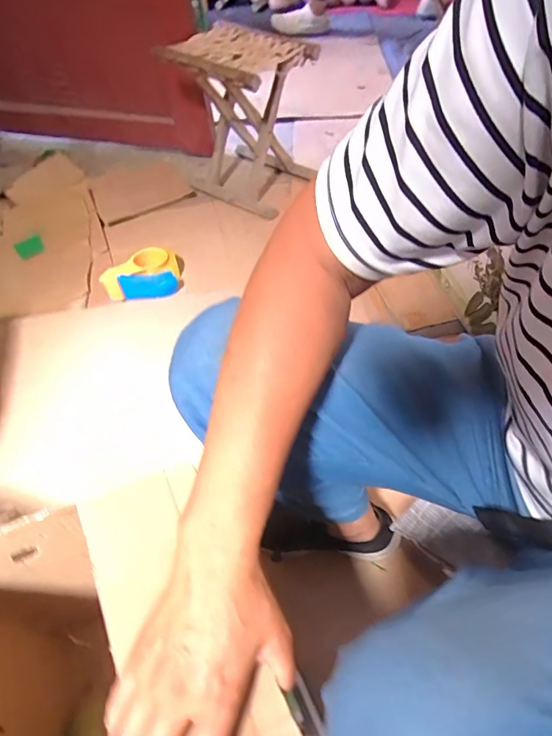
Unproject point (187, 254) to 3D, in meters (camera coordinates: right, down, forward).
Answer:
(-0.209, -0.274, 1.177)

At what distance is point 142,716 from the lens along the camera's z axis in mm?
247

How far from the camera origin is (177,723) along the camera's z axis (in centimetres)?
24.0

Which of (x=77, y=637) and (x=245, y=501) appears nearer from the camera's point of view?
(x=245, y=501)

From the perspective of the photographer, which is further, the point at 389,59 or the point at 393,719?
the point at 389,59

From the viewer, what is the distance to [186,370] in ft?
1.159

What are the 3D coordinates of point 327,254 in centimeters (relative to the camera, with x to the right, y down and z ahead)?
(3.7, -7.5, 30.7)

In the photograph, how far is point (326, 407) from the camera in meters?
0.356

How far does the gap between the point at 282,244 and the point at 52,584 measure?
391 millimetres

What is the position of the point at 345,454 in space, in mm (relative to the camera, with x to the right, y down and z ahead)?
(64, 79, 390)

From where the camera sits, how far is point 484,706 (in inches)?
6.36

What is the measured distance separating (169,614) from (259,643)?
5.8 centimetres

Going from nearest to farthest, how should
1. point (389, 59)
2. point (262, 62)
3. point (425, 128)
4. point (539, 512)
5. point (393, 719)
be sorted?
point (393, 719) < point (425, 128) < point (539, 512) < point (262, 62) < point (389, 59)

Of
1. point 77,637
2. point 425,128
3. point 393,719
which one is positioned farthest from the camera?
point 77,637

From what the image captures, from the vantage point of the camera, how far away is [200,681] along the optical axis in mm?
243

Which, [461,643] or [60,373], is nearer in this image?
[461,643]

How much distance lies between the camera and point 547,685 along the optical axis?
6.68 inches

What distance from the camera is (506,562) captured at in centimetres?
42.8

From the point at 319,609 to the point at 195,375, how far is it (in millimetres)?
478

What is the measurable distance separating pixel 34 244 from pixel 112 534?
1.087 metres

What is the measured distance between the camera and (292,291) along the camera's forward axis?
308 millimetres

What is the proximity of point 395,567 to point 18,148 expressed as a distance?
5.323 feet

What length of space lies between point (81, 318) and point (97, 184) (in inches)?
19.95
